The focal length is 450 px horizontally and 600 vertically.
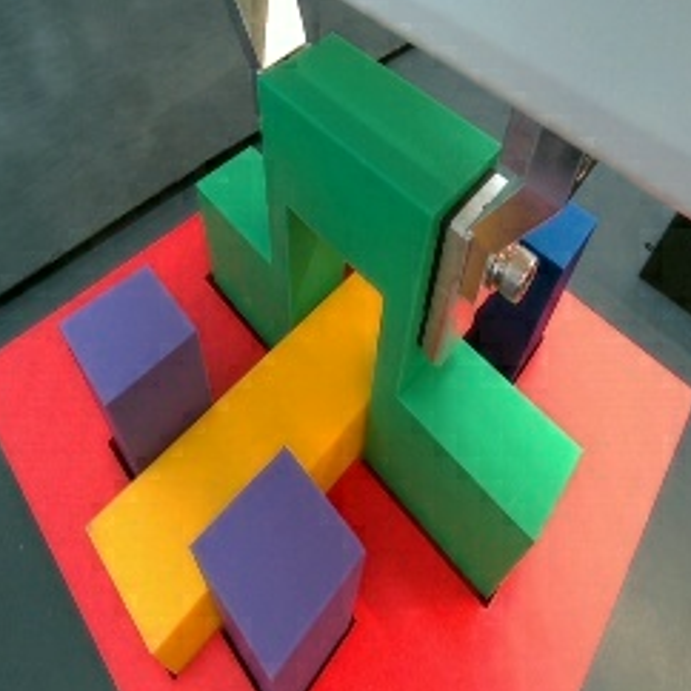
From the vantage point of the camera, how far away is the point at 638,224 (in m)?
0.349

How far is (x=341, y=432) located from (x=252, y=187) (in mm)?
91

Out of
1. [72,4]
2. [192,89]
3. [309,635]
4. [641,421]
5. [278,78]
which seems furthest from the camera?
[192,89]

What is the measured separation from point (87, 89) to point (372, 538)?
11.18 inches

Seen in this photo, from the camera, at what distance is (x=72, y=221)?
287 millimetres

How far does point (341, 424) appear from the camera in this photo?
0.152 m

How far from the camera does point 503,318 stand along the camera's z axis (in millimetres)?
186

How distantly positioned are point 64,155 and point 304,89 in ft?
0.774

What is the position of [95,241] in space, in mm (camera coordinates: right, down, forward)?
(-172, -54, 301)

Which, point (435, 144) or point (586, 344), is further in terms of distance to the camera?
point (586, 344)

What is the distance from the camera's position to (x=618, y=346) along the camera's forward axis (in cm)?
21.7

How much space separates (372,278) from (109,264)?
9.26 inches

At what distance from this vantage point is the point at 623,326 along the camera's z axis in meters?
0.297

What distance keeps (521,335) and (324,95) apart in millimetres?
109

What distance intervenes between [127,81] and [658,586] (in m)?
0.385

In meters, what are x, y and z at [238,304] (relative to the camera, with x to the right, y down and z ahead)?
(-0.051, -0.015, 0.210)

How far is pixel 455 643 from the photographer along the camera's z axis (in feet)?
0.486

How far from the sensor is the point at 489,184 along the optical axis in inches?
4.41

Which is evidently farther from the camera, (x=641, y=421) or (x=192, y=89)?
(x=192, y=89)

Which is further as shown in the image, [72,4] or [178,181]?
[178,181]

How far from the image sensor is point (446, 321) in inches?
4.75

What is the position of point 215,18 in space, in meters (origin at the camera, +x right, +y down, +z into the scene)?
(-0.100, -0.188, 0.338)

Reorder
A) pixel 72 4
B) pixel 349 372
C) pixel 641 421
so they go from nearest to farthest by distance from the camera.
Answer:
pixel 349 372 < pixel 641 421 < pixel 72 4
